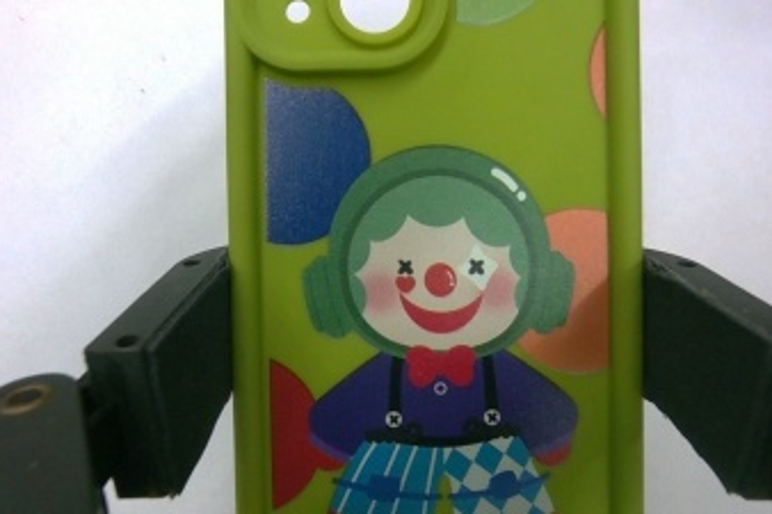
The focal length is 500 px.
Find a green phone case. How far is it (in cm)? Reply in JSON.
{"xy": [435, 245], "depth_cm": 8.2}
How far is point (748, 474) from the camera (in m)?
0.061
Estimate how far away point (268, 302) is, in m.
0.083
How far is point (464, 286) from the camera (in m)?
0.082
